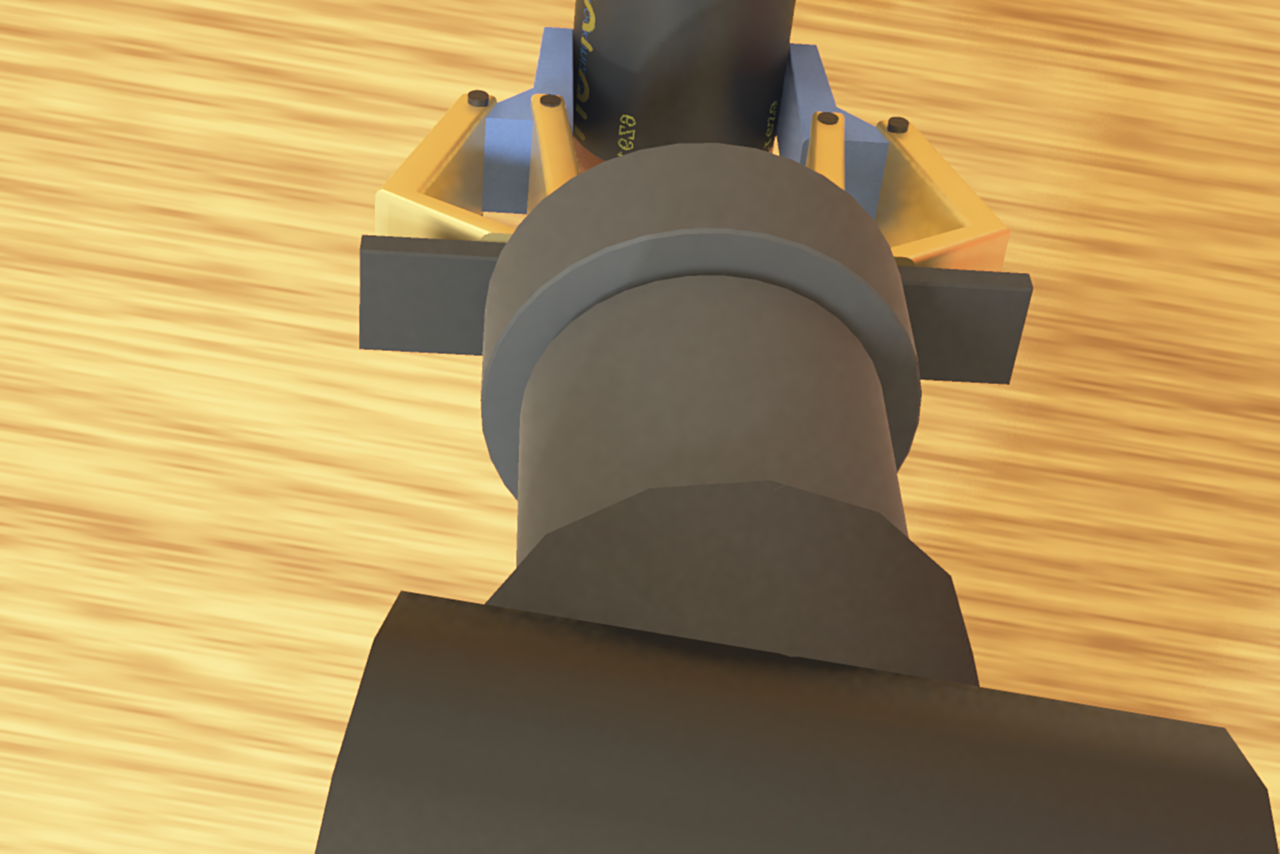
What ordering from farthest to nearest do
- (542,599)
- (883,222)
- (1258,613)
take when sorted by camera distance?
(1258,613) → (883,222) → (542,599)

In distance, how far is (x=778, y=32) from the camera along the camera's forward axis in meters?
0.464

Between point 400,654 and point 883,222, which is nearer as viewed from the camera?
point 400,654

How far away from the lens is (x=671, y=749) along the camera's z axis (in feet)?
0.850

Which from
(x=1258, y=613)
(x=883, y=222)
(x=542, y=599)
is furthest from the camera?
(x=1258, y=613)

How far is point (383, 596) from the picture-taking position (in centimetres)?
65.5

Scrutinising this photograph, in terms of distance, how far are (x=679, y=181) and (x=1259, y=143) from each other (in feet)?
1.109

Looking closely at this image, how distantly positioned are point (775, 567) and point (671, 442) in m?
0.040

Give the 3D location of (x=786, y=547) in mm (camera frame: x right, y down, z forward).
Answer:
(21, 17, 307)

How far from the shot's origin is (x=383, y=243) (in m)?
0.406

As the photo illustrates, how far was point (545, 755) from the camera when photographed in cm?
25.6

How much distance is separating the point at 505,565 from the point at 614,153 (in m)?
0.210

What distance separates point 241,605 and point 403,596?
380 millimetres

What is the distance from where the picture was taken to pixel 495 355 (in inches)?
15.11

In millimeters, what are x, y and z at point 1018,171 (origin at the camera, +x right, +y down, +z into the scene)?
(116, -79, 660)

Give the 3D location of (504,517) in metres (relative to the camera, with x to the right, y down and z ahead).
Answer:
(-0.041, 0.028, 0.656)

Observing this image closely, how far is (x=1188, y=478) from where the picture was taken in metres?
0.656

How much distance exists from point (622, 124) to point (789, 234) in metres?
0.108

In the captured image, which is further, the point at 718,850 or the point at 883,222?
the point at 883,222

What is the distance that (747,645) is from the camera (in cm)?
29.2

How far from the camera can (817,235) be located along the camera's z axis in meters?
0.376

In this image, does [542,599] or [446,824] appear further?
[542,599]

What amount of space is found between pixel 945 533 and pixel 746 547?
14.10 inches
